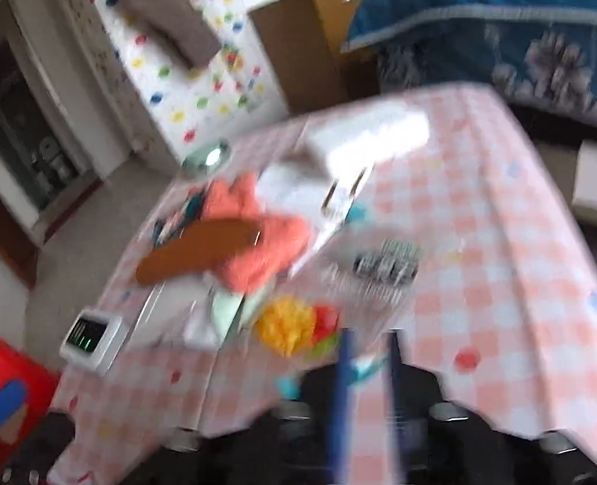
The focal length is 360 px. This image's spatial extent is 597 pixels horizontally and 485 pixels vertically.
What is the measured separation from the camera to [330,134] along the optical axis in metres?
0.323

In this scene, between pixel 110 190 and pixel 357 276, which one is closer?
pixel 357 276

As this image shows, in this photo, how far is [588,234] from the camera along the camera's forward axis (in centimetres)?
58.4

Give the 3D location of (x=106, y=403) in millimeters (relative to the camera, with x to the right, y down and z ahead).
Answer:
(-159, 122, 236)

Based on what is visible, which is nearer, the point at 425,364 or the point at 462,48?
the point at 425,364

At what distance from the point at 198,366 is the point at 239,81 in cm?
154.6

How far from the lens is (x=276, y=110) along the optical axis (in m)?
1.687

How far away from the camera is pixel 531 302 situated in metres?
0.158

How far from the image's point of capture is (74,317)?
1.306 m

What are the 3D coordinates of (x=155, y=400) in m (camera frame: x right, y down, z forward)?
(-0.105, 0.107, 0.219)

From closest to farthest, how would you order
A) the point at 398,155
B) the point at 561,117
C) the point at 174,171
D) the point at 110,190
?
the point at 398,155 < the point at 561,117 < the point at 174,171 < the point at 110,190

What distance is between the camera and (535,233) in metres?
0.193

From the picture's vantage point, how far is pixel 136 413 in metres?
0.217

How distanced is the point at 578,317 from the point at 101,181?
10.751ft

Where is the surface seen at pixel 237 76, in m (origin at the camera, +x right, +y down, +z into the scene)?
(-0.304, -0.754, 1.505)

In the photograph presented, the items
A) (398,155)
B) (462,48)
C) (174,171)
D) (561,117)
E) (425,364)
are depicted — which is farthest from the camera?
(174,171)

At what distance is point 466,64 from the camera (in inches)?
17.73

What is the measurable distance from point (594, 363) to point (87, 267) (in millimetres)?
1899

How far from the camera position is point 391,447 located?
0.458ft

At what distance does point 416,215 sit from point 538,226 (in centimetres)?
8.7

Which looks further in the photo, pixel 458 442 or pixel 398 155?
pixel 398 155

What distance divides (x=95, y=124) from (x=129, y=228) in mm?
1572

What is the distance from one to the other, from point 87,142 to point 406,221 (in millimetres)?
3122
